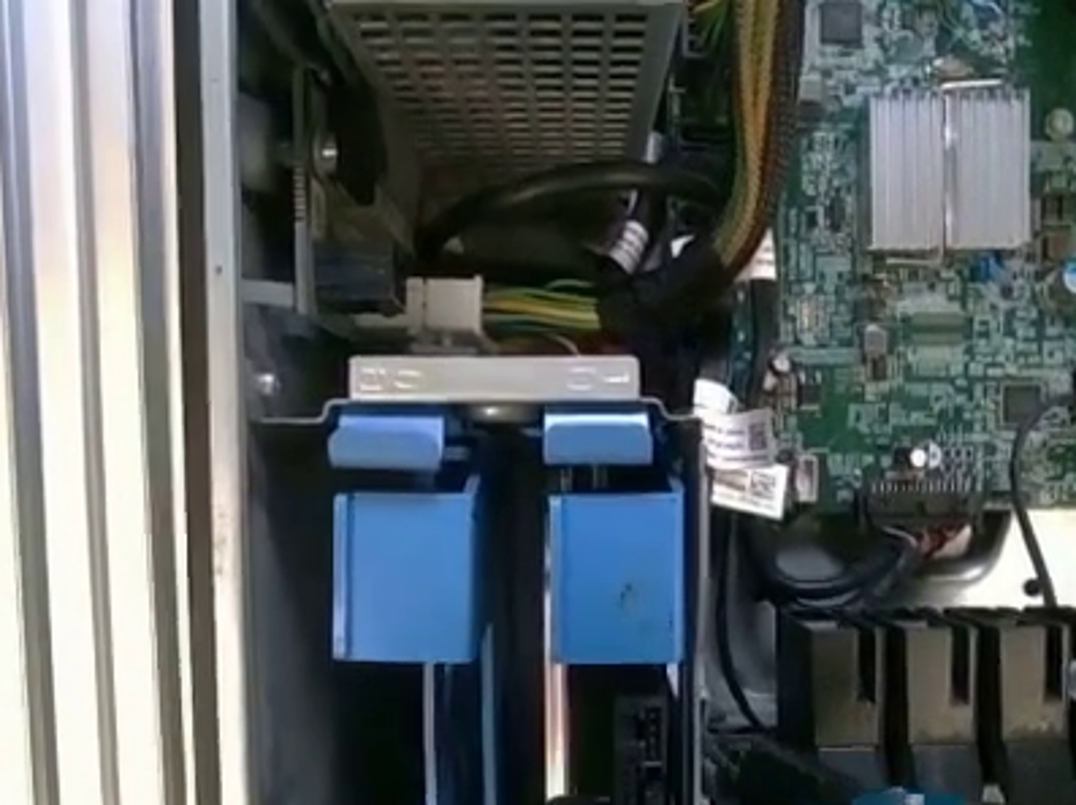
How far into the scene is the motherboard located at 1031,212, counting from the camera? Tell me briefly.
From the lens, the motherboard located at 1031,212 is about 11.8 in away.
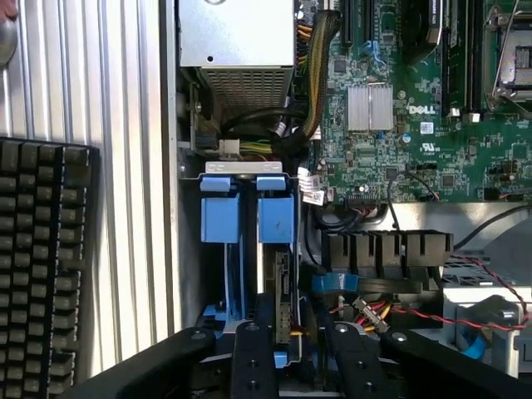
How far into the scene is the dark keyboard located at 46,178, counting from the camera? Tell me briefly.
From the lens, the dark keyboard located at 46,178 is about 12.3 in away.
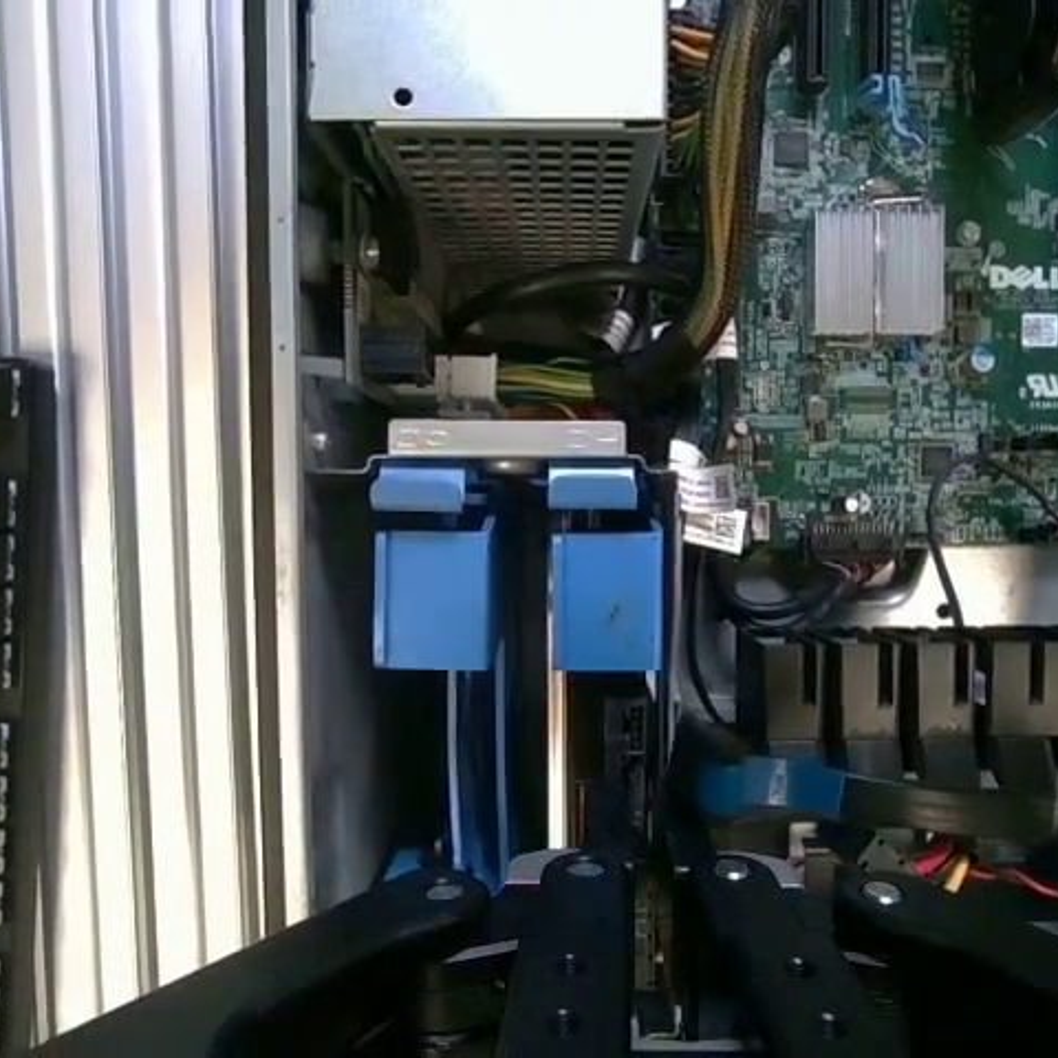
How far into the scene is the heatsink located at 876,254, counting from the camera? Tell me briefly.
From the lens, the heatsink located at 876,254 is about 11.4 in away.
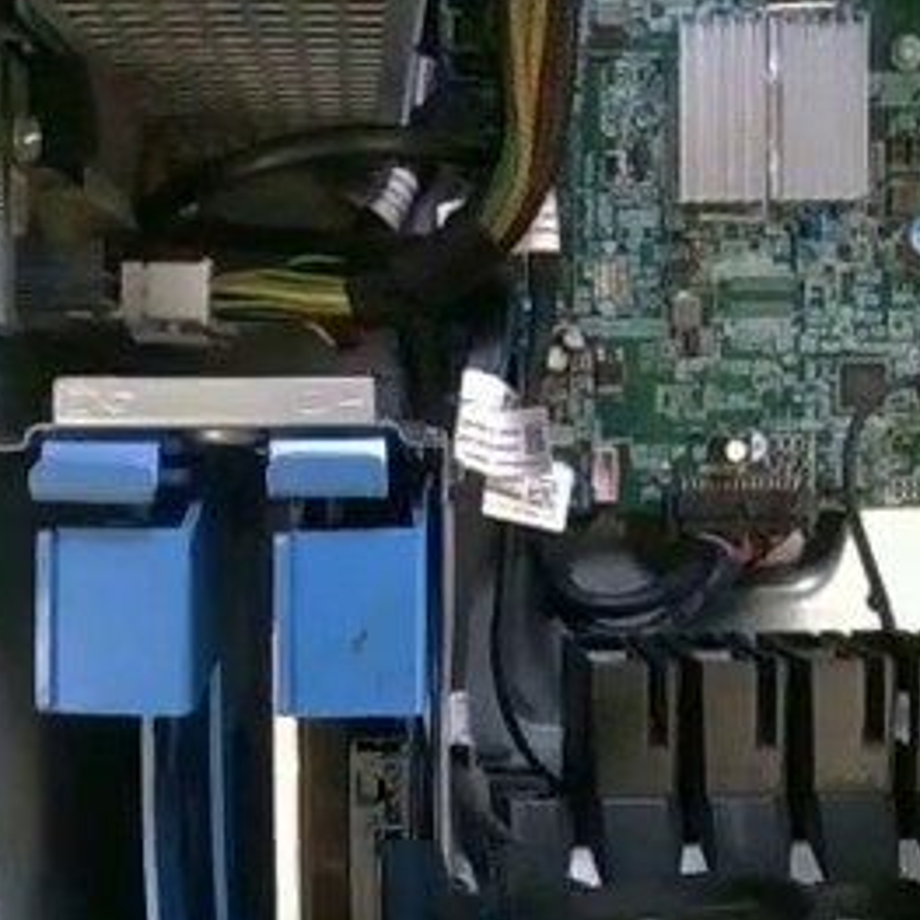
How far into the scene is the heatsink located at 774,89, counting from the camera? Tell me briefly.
From the lens, the heatsink located at 774,89 is about 12.4 in away.
